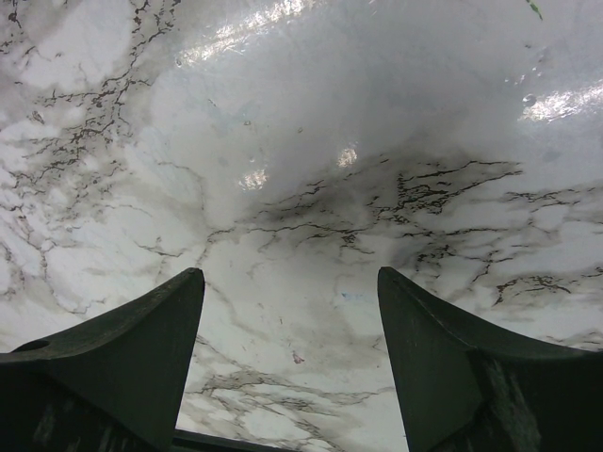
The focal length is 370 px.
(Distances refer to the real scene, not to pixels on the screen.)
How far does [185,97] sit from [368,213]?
0.278 feet

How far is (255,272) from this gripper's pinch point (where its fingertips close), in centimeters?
4.0

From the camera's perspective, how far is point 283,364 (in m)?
0.222

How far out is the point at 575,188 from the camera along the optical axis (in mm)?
116

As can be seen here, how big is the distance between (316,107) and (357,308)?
0.313ft

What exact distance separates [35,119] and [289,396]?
0.213 meters

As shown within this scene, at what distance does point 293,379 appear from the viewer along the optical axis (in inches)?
8.95

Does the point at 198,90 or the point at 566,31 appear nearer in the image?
the point at 566,31

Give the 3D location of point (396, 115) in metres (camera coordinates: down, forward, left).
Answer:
(-0.037, 0.121, -0.030)

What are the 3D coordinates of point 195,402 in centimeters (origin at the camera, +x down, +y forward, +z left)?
(13.9, 29.2, 8.6)

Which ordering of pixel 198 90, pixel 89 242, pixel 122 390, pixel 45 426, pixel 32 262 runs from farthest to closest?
pixel 32 262
pixel 89 242
pixel 198 90
pixel 122 390
pixel 45 426

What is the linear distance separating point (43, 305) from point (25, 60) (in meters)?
0.201

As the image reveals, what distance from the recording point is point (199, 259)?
194 millimetres

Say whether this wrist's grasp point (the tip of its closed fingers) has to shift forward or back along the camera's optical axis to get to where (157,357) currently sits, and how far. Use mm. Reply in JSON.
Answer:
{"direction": "back", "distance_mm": 47}

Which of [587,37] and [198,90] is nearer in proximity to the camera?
[587,37]

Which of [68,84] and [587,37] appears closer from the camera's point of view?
[587,37]

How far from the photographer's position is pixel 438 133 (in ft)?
0.394

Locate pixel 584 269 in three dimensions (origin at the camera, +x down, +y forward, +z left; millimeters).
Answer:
(15, 129, -99)

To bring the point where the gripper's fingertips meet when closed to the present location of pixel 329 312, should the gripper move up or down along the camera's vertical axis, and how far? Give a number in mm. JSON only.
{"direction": "down", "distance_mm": 22}

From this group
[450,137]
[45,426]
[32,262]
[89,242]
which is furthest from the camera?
[32,262]

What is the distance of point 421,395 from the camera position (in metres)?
0.096

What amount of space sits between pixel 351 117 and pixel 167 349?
0.095 metres

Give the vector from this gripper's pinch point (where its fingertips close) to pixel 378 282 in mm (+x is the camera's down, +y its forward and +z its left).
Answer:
(4, 10, -38)

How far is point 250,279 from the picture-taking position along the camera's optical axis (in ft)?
0.621

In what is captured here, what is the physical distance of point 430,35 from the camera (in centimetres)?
10.6

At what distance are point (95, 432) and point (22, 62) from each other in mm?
165

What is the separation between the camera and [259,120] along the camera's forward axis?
13.8cm
